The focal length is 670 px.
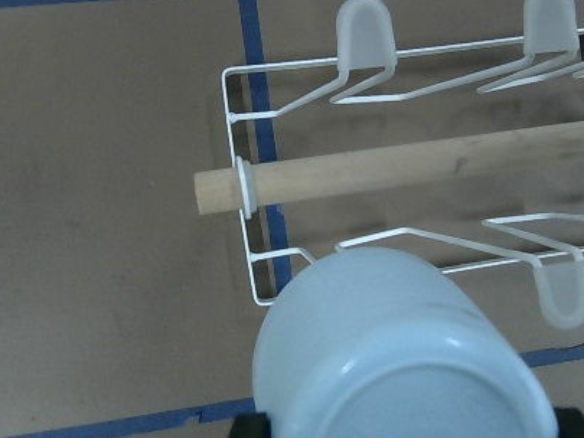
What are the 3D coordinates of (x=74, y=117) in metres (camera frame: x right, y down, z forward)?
(-0.115, -0.054, 0.368)

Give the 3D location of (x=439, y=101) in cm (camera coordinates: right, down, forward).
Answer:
(8.5, -6.8, 38.3)

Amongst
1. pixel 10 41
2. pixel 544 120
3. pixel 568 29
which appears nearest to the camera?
pixel 568 29

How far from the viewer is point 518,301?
0.392 meters

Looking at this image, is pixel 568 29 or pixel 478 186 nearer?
pixel 568 29

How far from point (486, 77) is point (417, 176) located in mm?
195

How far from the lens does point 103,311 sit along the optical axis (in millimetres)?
374

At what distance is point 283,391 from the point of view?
0.494ft

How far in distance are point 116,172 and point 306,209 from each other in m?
0.105

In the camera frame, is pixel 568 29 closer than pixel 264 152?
Yes

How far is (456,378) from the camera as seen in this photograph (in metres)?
0.136

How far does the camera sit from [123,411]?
37.8 centimetres

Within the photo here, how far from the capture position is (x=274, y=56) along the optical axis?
37.5 cm

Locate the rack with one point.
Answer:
[395,85]

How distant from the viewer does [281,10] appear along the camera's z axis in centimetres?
37.4

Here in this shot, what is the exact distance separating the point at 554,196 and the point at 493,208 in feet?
0.128

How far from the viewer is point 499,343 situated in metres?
0.141

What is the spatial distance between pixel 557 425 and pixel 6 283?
1.017 feet
